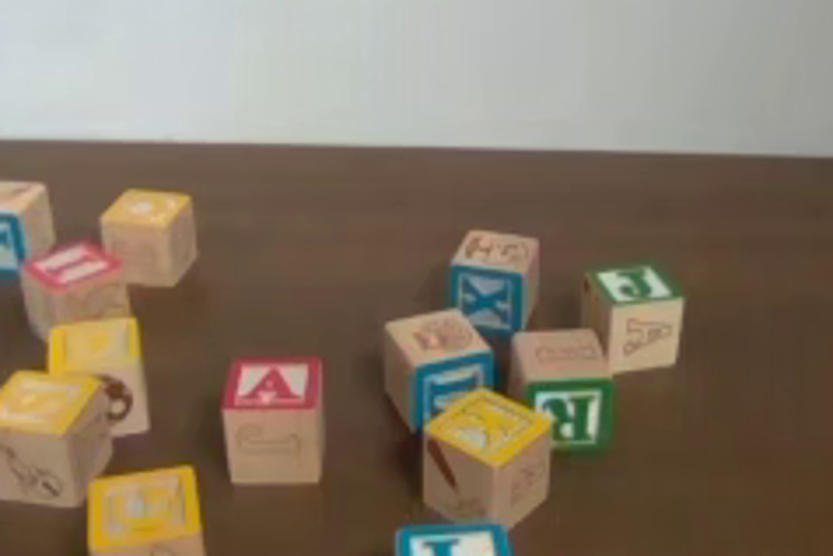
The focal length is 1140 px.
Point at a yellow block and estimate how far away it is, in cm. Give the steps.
Pixel: (145, 508)
Opposite edges: (88, 516), (199, 500)
Apparent size = √((199 - 88)² + (516 - 500)²) = 112 px
True size ≈ 3.1 cm
Depth = focal length × true size / apparent size = 1140 × 3.1 / 112 = 31.6 cm
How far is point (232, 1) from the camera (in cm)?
60.1
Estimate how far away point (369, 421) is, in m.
0.41
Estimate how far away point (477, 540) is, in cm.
31.0
